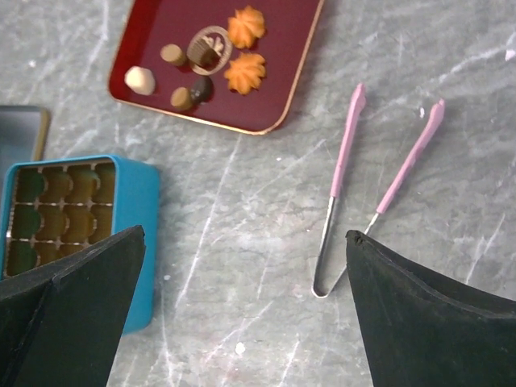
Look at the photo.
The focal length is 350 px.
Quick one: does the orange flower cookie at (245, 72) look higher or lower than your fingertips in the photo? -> higher
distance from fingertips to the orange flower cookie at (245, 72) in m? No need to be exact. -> 0.24 metres
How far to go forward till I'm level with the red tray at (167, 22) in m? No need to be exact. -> 0.34 metres
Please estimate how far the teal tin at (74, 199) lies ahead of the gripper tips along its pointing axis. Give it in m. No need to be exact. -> 0.16 metres
